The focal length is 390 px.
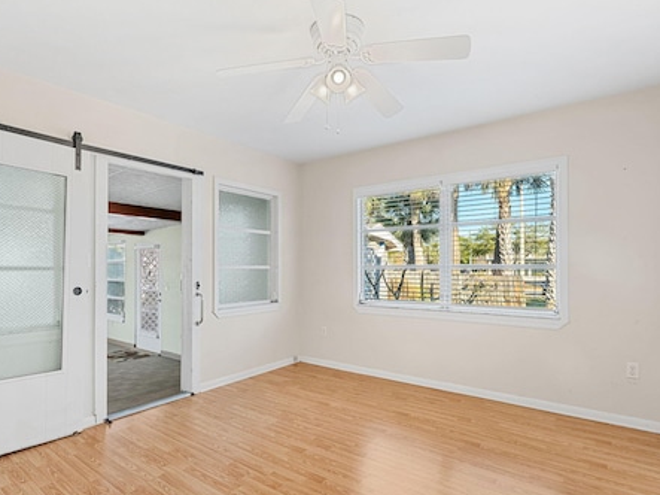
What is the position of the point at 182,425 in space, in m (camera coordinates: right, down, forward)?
(-1.19, 1.44, 2.91)

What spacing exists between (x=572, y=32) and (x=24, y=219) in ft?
12.3

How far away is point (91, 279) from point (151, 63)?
1.69 metres

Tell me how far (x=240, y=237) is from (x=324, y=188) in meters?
1.29

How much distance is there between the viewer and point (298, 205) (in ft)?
17.3

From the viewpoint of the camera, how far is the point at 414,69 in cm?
286

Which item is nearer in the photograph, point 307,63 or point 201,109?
point 307,63

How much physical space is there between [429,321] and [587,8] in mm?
2811

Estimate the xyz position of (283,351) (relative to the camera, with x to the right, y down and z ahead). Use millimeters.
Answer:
(-619, 1352, 4895)

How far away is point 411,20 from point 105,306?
2.95m

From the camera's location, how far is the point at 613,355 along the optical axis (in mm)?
3359

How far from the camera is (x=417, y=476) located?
2.32 metres

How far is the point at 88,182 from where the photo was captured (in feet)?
9.65

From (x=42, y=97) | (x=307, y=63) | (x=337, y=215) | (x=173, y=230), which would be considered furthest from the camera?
(x=173, y=230)

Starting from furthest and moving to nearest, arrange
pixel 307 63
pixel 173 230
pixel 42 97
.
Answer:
1. pixel 173 230
2. pixel 42 97
3. pixel 307 63

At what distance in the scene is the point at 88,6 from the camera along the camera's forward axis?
79.7 inches

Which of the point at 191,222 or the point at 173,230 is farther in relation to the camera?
the point at 173,230

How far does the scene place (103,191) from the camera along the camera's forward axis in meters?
3.01

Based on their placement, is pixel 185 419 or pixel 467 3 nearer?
pixel 467 3

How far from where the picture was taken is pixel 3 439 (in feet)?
7.48

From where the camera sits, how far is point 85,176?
9.60ft

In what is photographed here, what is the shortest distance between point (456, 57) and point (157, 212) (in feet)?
16.4

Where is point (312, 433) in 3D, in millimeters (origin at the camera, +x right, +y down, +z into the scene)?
(-148, 1430, 2881)
